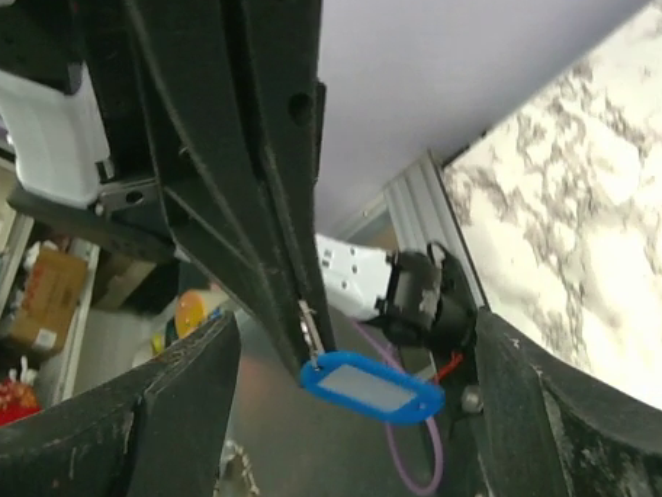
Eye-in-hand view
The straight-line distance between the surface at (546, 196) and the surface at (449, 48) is twenty-three centimetres.
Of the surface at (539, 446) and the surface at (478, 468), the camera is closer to the surface at (539, 446).
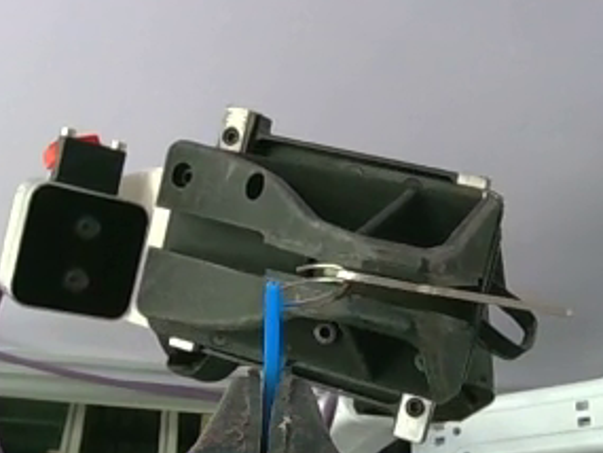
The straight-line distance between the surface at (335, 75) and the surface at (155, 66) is fourteen centimetres.
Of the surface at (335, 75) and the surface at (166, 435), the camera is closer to the surface at (335, 75).
